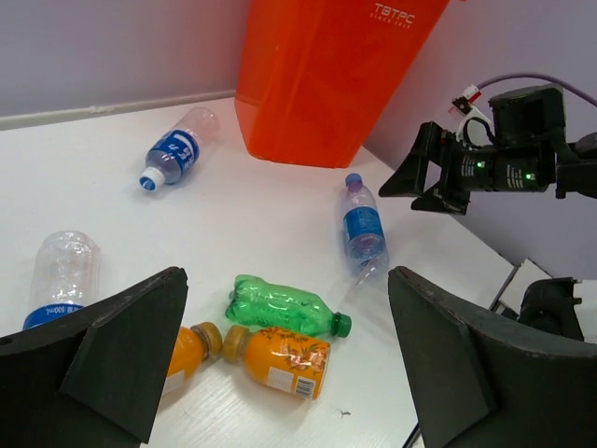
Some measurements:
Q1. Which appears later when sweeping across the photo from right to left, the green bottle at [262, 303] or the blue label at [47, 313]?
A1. the blue label

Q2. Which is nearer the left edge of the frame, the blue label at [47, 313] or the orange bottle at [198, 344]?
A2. the blue label

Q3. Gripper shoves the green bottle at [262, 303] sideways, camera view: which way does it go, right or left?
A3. left

